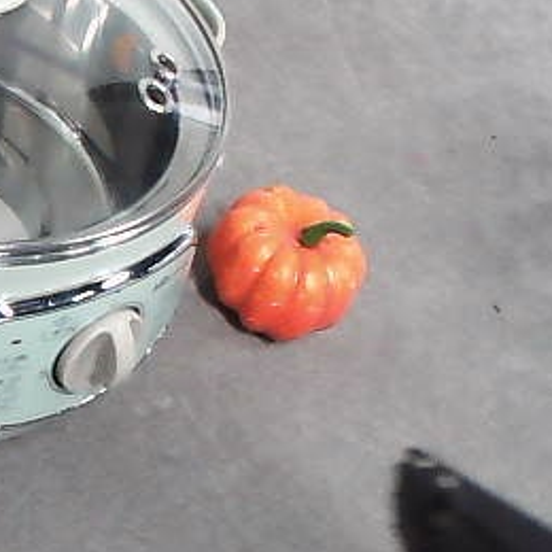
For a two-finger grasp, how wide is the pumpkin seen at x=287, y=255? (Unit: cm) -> ~8.1cm
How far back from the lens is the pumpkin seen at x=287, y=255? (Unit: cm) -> ~48.7cm
